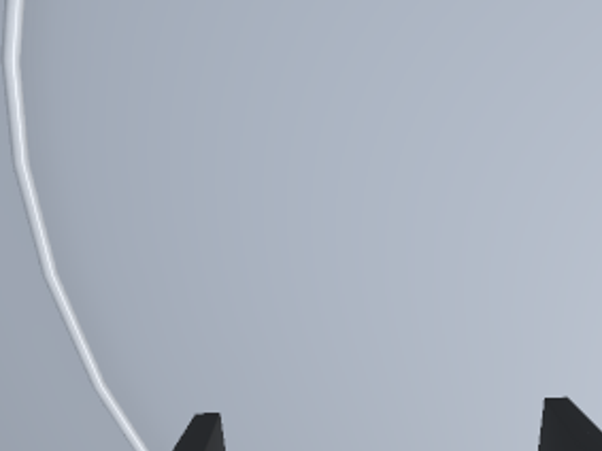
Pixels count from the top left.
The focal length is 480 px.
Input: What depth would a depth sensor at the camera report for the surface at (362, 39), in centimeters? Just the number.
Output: 14.9
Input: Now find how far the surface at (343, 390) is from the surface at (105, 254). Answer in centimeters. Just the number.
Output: 9.7
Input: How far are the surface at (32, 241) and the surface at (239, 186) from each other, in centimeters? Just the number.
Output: 7.2
